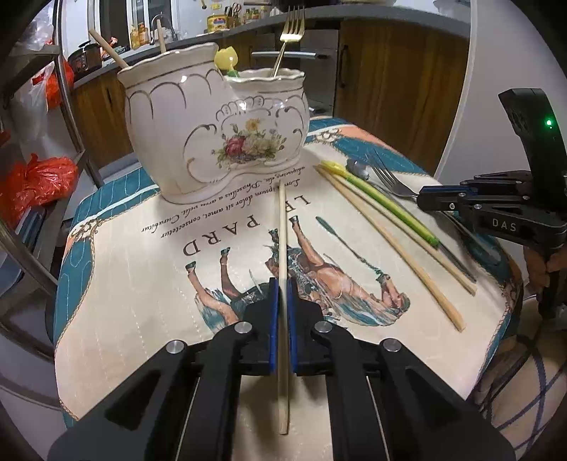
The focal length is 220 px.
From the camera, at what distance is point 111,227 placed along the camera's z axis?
0.167 m

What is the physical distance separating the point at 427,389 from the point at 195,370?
0.261 ft

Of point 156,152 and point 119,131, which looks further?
point 119,131

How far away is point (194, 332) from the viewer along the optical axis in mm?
111

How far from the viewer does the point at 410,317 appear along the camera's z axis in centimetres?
11.4

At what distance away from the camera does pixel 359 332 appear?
0.110 meters

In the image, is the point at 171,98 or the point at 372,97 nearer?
the point at 171,98

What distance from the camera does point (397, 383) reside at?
0.154 feet

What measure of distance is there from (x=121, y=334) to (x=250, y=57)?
1.293m

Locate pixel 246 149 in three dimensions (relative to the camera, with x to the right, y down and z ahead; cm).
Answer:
(-3.0, -7.4, 18.2)

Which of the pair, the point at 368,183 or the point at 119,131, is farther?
the point at 119,131

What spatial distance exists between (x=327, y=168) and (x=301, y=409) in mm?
211

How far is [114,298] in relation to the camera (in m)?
0.120

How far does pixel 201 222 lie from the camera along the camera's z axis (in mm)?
171

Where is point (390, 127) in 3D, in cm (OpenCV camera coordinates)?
(30.0, -28.8, 49.5)

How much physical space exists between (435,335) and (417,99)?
0.529m

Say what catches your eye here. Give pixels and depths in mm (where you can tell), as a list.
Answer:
- chopstick [282, 227]: 165 mm
- gold fork [287, 38]
- ceramic holder [216, 131]: 148 mm
- small yellow spoon [225, 60]: 162 mm
- printed cloth [141, 283]: 131 mm

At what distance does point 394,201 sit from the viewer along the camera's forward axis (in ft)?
0.613
